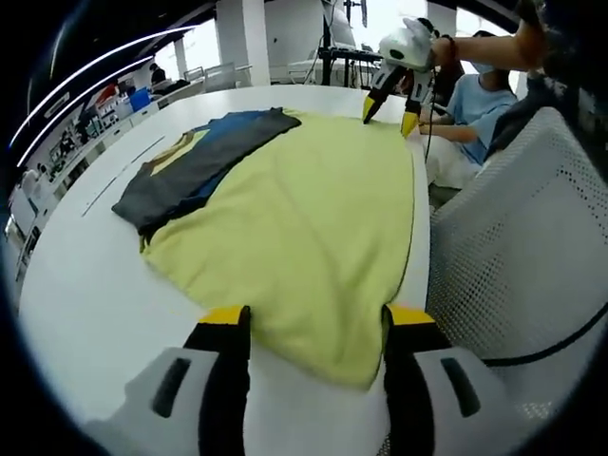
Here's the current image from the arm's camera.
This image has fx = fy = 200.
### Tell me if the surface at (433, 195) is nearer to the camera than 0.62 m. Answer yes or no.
no

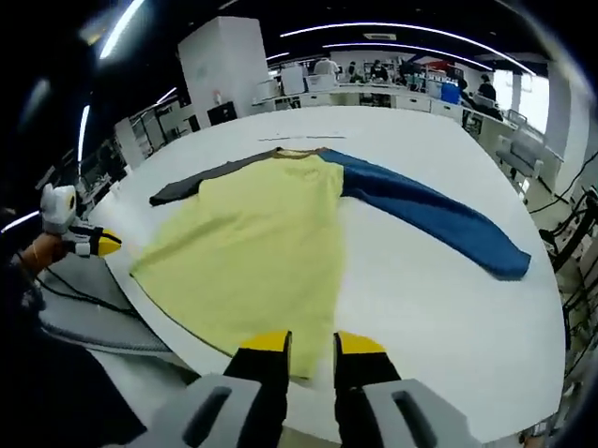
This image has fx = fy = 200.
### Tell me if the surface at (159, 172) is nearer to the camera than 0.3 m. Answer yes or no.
no

